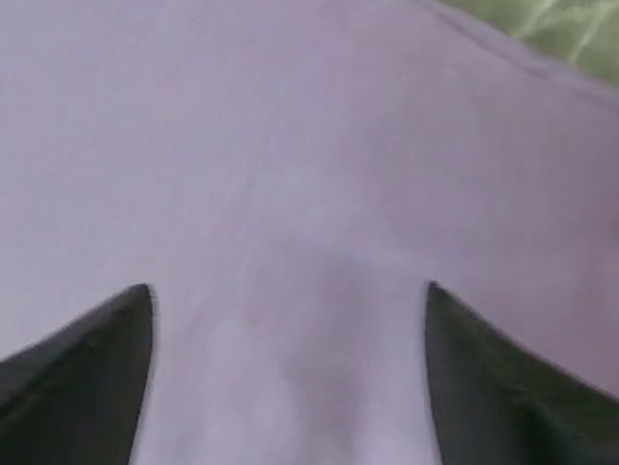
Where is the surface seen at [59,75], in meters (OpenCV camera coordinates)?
(-0.108, -0.068, 0.299)

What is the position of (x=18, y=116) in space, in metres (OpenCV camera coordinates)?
(-0.129, -0.052, 0.307)

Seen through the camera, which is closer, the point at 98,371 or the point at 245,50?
the point at 98,371

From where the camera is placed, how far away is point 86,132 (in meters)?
0.303

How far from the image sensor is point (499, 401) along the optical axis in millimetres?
89

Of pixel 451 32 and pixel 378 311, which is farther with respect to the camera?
pixel 378 311

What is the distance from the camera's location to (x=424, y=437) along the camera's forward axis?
307mm

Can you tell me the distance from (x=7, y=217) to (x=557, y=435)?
0.298 meters

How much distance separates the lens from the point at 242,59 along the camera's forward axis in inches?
11.15

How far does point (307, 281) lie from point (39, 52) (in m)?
0.152

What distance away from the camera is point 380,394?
30.6 centimetres

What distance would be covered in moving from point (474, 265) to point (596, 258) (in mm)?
48

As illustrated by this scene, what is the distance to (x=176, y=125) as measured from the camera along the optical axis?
29.4cm

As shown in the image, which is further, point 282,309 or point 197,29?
point 282,309

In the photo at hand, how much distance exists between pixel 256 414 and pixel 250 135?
0.127m

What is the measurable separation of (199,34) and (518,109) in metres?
0.131

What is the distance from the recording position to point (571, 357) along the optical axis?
0.287m

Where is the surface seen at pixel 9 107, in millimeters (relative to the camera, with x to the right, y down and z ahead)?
(-133, -55, 307)

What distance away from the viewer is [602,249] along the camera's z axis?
27.5 cm

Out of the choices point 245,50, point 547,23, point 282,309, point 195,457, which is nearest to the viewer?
point 547,23

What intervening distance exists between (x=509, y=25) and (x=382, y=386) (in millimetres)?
158

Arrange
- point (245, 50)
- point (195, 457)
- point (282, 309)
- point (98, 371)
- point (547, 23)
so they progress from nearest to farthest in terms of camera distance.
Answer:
point (98, 371), point (547, 23), point (245, 50), point (282, 309), point (195, 457)

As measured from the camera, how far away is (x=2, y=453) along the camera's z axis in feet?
0.259
